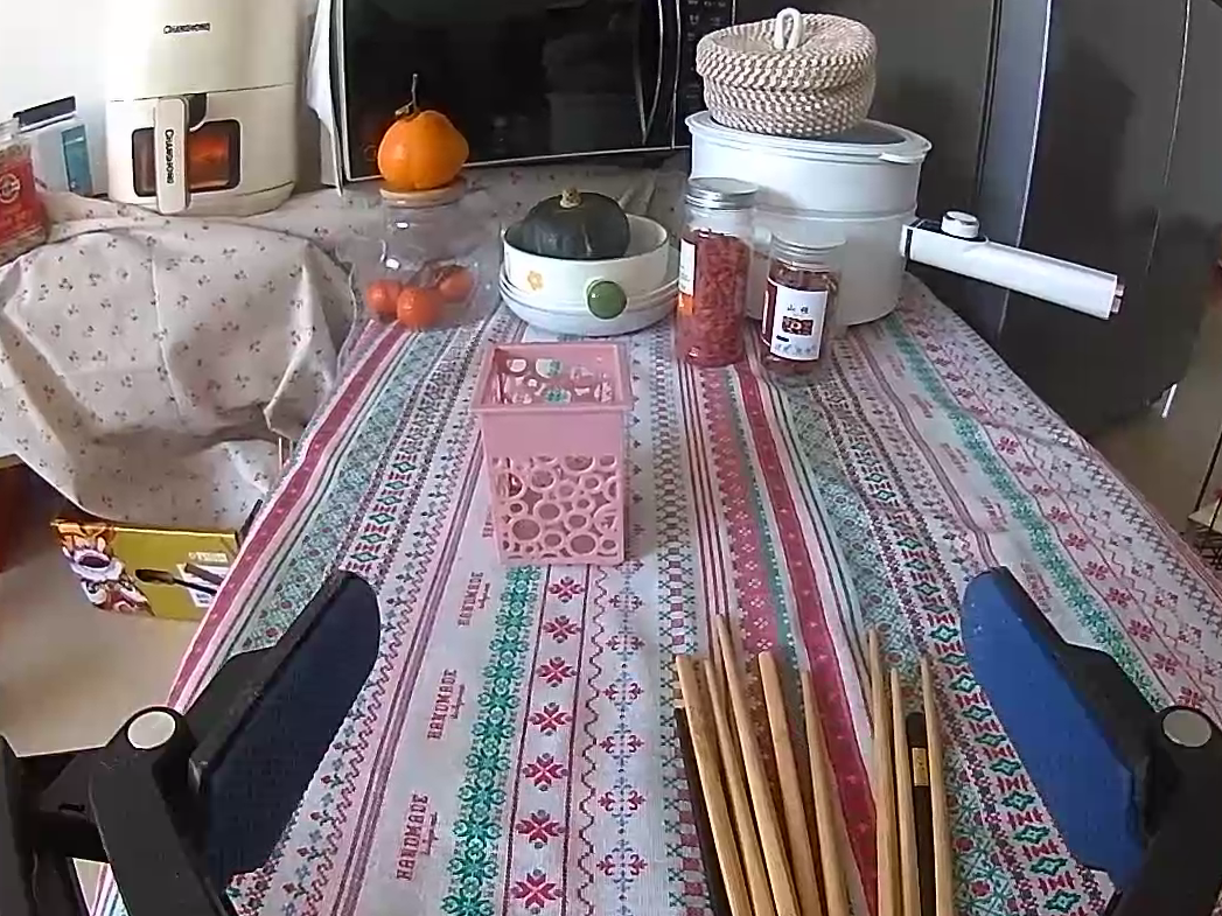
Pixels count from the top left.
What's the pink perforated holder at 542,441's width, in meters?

The pink perforated holder at 542,441: about 0.071 m.

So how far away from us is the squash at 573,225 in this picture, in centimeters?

It's about 63.8 cm away.

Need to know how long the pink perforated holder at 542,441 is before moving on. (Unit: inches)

Roughly 4.9 in at its longest.

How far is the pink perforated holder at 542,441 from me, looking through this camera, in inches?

It's 13.9 in away.

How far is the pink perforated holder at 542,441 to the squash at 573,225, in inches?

About 13.1 in, straight-line.

